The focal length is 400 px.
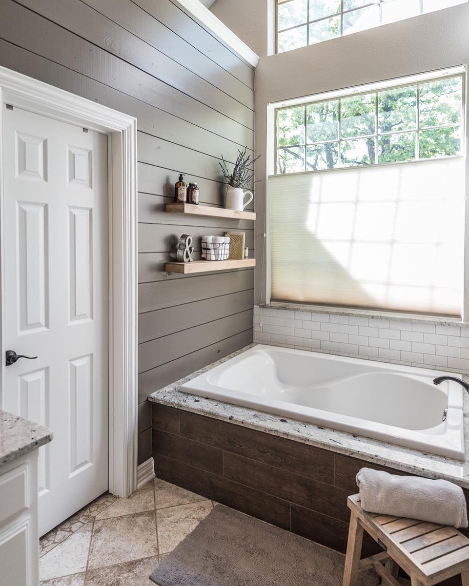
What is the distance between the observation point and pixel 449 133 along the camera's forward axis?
2.78 metres

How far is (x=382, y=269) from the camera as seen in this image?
117 inches

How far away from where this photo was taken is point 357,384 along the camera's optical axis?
9.17 feet

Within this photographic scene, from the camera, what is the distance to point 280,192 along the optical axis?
131 inches

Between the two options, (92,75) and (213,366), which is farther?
(213,366)

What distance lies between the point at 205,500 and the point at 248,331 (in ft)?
5.00

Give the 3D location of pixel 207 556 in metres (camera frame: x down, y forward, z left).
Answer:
(1.17, 1.81, 0.12)

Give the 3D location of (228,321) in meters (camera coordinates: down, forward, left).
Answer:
(0.22, 3.15, 0.05)

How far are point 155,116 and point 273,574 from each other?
2.36m

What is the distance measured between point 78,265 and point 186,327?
88 cm

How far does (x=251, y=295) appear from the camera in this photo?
11.4 feet

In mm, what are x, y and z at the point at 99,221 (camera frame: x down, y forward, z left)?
(-376, 2095, 710)

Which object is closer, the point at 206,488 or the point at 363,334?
the point at 206,488

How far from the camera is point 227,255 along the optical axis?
9.31ft

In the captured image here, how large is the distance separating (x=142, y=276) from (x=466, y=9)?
270cm

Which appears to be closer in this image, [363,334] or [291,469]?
[291,469]

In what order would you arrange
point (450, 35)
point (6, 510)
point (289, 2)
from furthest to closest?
1. point (289, 2)
2. point (450, 35)
3. point (6, 510)

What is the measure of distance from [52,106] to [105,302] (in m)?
0.98

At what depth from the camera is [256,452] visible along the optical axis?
6.65ft

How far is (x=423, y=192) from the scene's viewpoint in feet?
9.14

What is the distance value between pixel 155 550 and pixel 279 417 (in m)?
0.83

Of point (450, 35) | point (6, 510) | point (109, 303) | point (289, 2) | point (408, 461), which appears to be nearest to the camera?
point (6, 510)

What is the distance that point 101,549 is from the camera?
184cm
